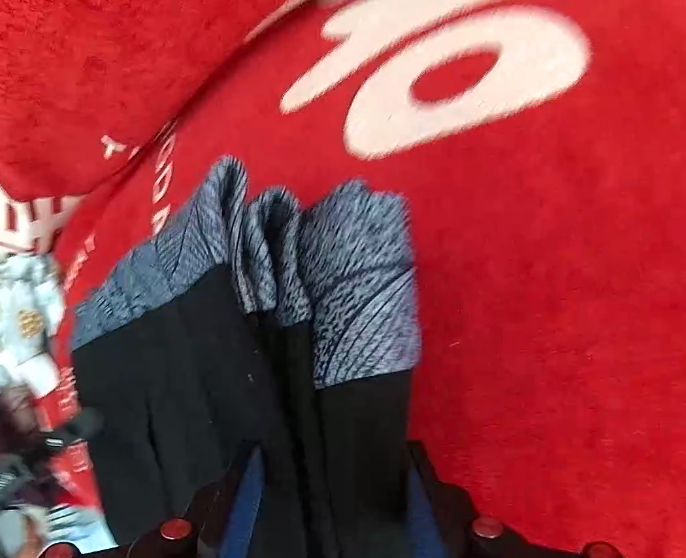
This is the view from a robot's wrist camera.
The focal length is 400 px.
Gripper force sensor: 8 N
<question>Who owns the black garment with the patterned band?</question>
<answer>Can't tell from the photo.</answer>
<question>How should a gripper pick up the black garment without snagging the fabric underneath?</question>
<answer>Pinch a raised fold of the garment gently and lift it slowly, so the fabric below isn't caught.</answer>
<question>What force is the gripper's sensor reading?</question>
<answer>The gripper's force sensor reads 8 N.</answer>
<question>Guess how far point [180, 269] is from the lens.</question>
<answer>13.8 cm or so.</answer>
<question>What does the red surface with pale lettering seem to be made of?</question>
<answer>It seems to be made of a soft, fuzzy fabric.</answer>
